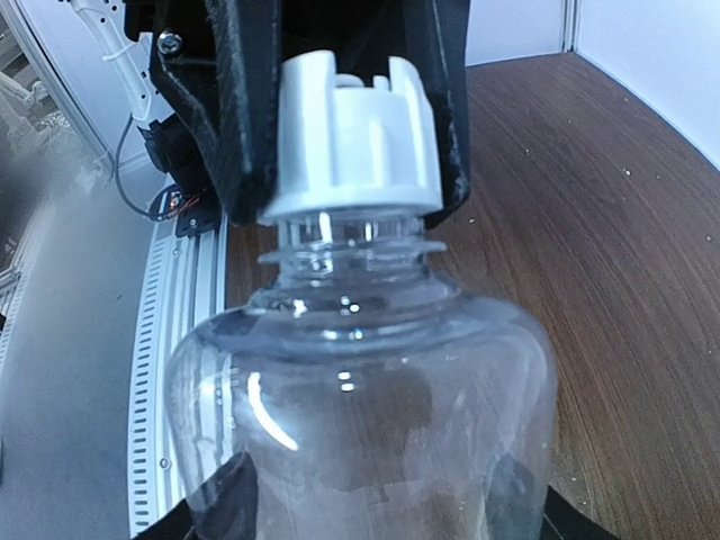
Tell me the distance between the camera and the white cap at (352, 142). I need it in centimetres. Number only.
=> 5.1
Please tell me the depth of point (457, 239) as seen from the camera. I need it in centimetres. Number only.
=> 39.7
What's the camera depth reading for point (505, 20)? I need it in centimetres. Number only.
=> 61.6
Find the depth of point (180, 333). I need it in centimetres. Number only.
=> 38.9
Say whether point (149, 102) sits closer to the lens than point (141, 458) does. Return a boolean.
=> False
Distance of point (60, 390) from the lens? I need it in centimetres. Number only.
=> 36.9
